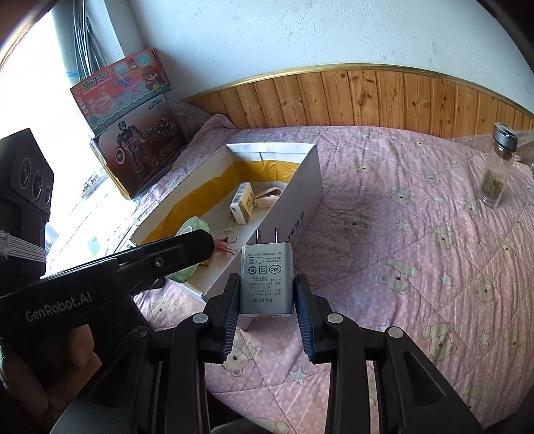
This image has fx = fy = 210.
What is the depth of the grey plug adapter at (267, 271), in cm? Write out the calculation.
Physical size ~ 3.0 cm
Edges: (240, 271), (292, 272)
Size in pixels = sqrt((292 - 240)**2 + (272 - 271)**2) = 52 px
Depth = focal length * physical size / size in pixels = 210 * 3.0 / 52 = 12.1 cm
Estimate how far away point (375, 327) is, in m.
0.217
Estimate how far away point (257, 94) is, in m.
0.686
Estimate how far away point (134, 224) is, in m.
0.567
